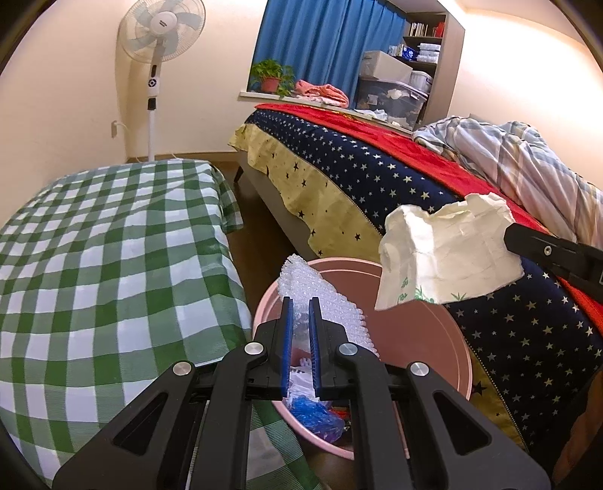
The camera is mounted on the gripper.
Query: Say the depth of the pink bin at (445,339). Answer in millimeters. Answer in JSON.
Result: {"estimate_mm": 239}
Query: Is the spot at pixel (101,245) nearer than 100 mm to the camera or not? Answer in JSON.
Result: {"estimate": false}
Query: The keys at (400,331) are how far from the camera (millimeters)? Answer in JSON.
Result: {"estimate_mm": null}
Query: From the camera, how far is the spot at pixel (109,217) (millimeters)? Answer in JSON.
Result: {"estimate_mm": 249}
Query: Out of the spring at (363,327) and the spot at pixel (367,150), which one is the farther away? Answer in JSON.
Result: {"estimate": null}
